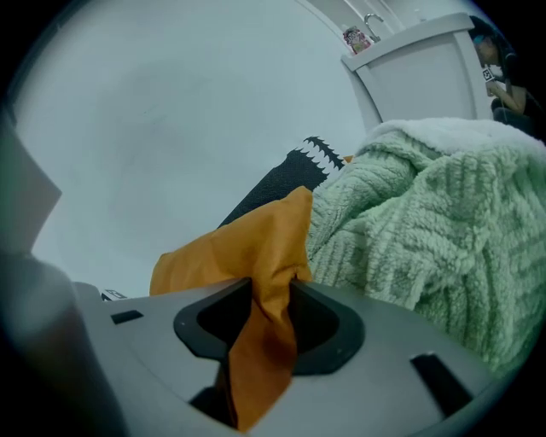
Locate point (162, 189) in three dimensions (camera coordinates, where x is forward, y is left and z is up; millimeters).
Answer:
(259, 276, 67)

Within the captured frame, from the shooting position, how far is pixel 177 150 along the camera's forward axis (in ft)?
0.81

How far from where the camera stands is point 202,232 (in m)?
0.32

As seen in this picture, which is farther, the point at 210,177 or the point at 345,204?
the point at 210,177

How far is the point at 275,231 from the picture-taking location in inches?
3.88

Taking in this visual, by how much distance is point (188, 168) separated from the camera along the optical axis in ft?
0.88

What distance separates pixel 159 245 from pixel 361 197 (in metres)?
0.46

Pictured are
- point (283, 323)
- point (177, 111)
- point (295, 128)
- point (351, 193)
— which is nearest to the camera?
point (283, 323)

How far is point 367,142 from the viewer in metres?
0.16

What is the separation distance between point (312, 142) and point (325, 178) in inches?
4.25

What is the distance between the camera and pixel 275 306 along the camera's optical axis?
8.8cm

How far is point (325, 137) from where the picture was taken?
35.8 centimetres

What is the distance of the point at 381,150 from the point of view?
0.443ft

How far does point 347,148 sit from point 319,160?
21.5 cm

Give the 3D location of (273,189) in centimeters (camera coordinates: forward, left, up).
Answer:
(30.8, 0.0, 6.7)

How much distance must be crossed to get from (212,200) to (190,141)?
0.16 meters

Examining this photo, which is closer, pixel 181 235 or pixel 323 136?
pixel 181 235

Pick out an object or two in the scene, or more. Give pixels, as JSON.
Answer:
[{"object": "pillow", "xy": [247, 244]}]
